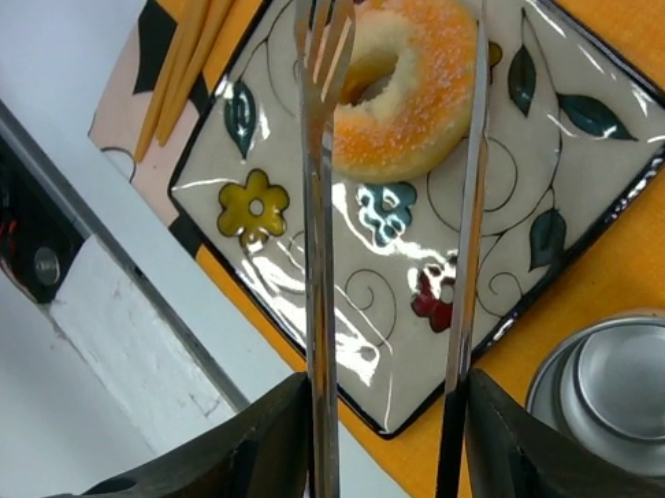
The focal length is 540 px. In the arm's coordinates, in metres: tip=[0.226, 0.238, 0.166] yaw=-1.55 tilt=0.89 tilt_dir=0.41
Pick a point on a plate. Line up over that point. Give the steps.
Plate: pixel (378, 300)
Spot straight below the gripper: (505, 332)
Offset right in the image: about -0.072 m
Offset up in the image: about 0.014 m
Image right, in the arm's axes = (cos(yaw), sin(yaw)) = (cos(-1.55), sin(-1.55)) = (0.021, -1.000)
Image up, in the arm's axes = (-sin(yaw), cos(yaw)) = (1.000, 0.021)
Move = offset right * image right + offset up * image up = -0.072 * (0.021, -1.000) + 0.014 * (1.000, 0.021) = (0.012, 0.072) m
Target = tip + move = (0.226, 0.238) + (0.012, 0.072) = (0.238, 0.310) m
Distance to move = sqrt(0.012^2 + 0.072^2) = 0.073 m
Already lined up (within 0.02 m)? 0.073 >= 0.02, so no
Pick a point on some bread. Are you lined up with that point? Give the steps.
Bread: pixel (402, 81)
Spot straight below the gripper: (505, 332)
Offset right in the image: about -0.036 m
Offset up in the image: about 0.113 m
Image right, in the arm's axes = (cos(yaw), sin(yaw)) = (cos(-1.55), sin(-1.55)) = (0.021, -1.000)
Image up, in the arm's axes = (-sin(yaw), cos(yaw)) = (1.000, 0.021)
Move = offset right * image right + offset up * image up = -0.036 * (0.021, -1.000) + 0.113 * (1.000, 0.021) = (0.112, 0.038) m
Target = tip + move = (0.226, 0.238) + (0.112, 0.038) = (0.338, 0.276) m
Distance to move = sqrt(0.112^2 + 0.038^2) = 0.118 m
Lined up (within 0.02 m)? 0.118 >= 0.02, so no
